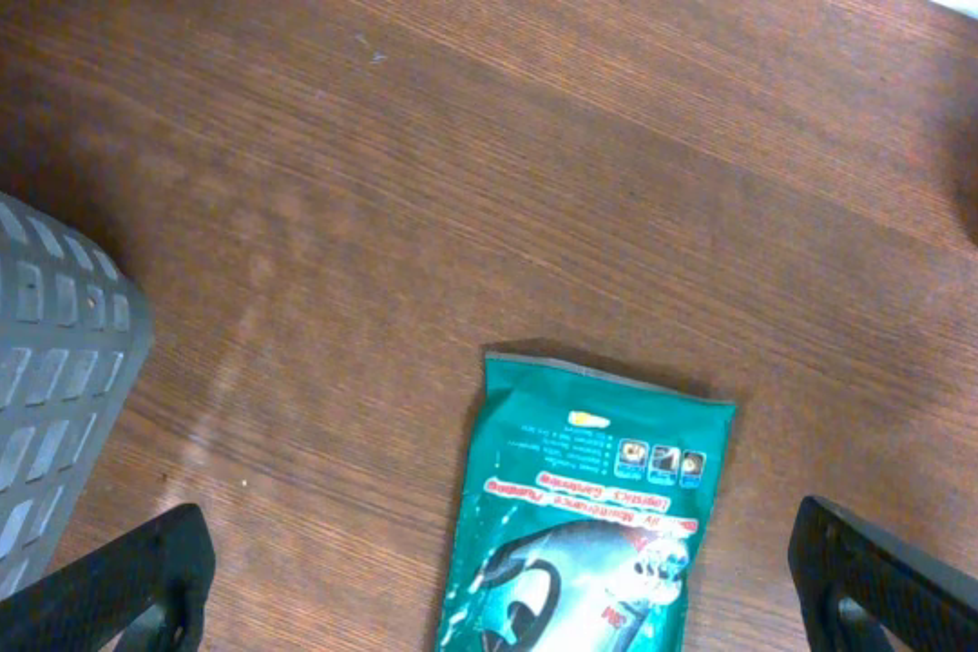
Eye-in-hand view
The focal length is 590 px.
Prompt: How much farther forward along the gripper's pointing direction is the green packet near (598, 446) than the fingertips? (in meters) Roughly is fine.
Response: Around 0.18 m to go.

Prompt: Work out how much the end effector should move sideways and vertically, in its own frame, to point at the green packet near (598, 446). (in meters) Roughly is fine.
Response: It's 0.05 m right and 0.12 m down.

